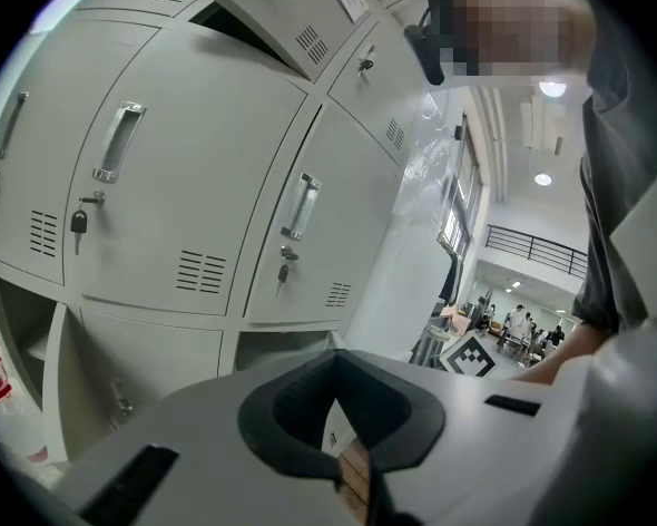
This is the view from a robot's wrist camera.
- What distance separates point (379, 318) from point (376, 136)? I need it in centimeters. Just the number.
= 48.6
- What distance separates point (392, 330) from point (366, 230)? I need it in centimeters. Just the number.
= 38.0
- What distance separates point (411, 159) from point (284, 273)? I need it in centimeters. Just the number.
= 63.4
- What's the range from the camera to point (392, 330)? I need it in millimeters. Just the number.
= 551
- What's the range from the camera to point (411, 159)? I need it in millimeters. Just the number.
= 547
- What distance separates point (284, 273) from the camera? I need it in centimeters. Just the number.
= 25.8
